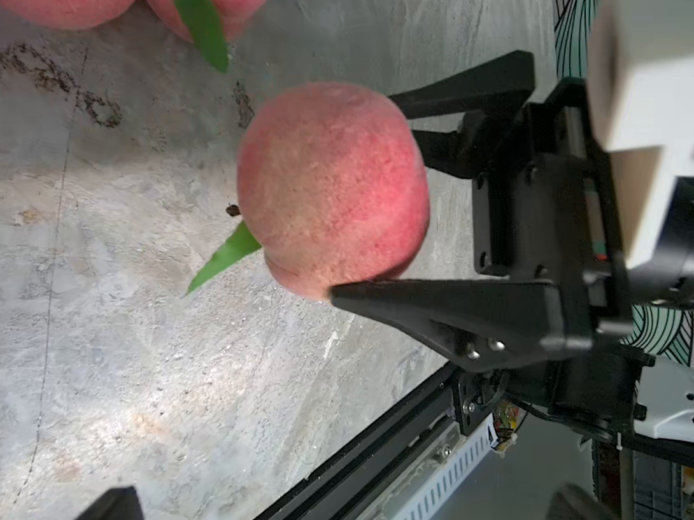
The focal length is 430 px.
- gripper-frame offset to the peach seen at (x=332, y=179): Left by 0.2 cm, up by 4.3 cm, forward by 8.9 cm
